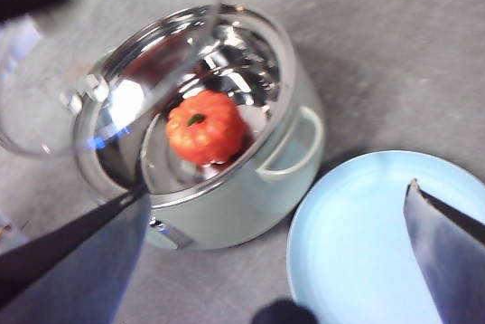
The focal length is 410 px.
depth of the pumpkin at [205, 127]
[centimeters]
Roughly 39.9 cm from the viewpoint.
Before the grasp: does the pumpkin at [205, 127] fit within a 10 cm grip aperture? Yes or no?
Yes.
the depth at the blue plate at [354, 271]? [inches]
15.0 in or so.
